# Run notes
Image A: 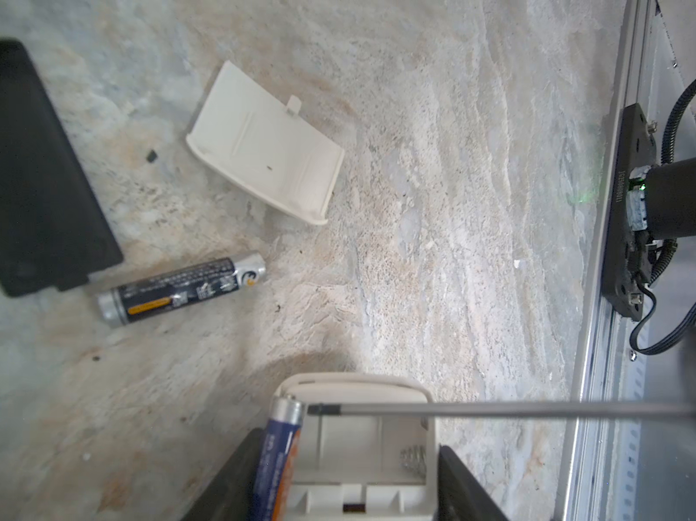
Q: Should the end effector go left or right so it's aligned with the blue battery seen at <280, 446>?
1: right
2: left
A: 2: left
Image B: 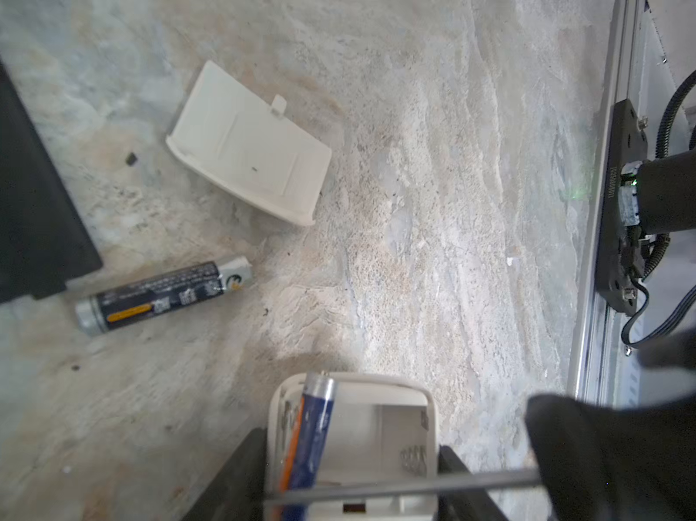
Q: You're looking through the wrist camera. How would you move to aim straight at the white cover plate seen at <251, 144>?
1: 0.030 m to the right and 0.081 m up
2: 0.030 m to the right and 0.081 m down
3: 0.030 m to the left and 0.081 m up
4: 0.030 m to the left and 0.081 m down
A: 3: 0.030 m to the left and 0.081 m up
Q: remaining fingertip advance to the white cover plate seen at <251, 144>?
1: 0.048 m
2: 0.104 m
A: 1: 0.048 m
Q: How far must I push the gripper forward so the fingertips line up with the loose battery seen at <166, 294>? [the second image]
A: 0.008 m
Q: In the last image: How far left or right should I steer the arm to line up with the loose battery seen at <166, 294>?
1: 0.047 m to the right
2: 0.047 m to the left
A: 2: 0.047 m to the left
